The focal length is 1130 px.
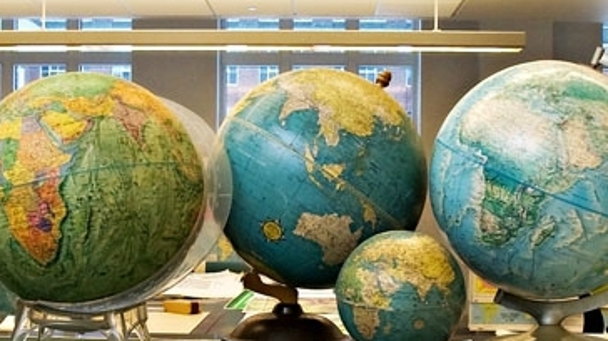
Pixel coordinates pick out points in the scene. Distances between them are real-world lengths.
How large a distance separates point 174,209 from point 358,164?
42 centimetres

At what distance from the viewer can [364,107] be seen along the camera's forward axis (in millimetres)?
2252

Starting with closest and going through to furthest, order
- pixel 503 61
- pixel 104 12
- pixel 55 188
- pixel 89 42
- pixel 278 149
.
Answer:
pixel 55 188, pixel 278 149, pixel 89 42, pixel 104 12, pixel 503 61

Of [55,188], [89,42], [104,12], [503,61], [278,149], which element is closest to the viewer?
[55,188]

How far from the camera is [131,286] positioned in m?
1.97

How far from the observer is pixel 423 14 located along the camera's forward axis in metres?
11.9

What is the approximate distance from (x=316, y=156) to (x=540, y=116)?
43cm

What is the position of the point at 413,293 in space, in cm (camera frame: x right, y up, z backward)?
(18, -20, -192)

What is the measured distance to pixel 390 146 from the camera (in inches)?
88.4

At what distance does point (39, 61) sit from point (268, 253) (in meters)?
13.3

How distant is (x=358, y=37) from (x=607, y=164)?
6.39m

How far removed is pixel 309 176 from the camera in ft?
7.15

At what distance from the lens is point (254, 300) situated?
477 cm

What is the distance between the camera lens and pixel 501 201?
199 centimetres

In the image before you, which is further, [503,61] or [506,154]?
[503,61]

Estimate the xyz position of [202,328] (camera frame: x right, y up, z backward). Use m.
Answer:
(-0.32, -0.50, -3.56)

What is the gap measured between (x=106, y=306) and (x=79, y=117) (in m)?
0.36

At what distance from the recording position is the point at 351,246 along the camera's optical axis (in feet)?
7.26

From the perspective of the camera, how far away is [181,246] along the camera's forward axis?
1999 mm

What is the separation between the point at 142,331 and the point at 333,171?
489mm

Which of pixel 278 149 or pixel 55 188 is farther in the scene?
pixel 278 149

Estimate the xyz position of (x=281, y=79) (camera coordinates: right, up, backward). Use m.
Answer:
(-0.05, 0.19, -2.35)
